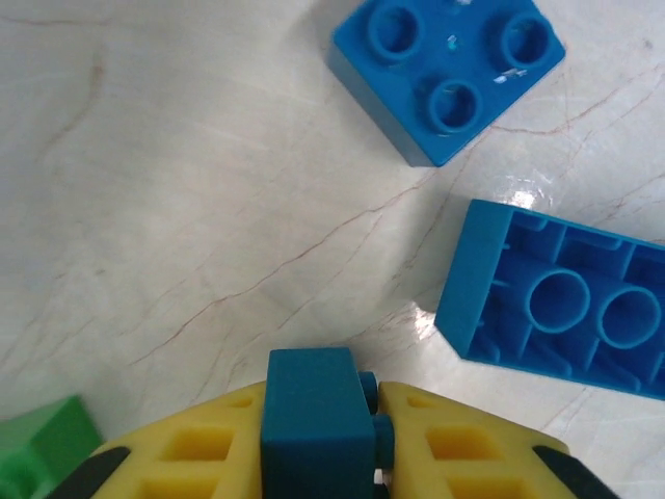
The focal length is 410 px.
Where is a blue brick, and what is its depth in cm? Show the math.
Pixel: (317, 426)
Edge pixels: (262, 423), (372, 423)
Apparent size = 372 − 262 = 110 px
Real size ≈ 1.9 cm
Depth = focal length × real size / apparent size = 410 × 1.9 / 110 = 7.1 cm
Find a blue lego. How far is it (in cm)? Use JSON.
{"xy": [553, 296], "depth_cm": 8.4}
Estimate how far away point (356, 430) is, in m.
0.07
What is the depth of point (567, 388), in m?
0.11
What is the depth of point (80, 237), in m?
0.09
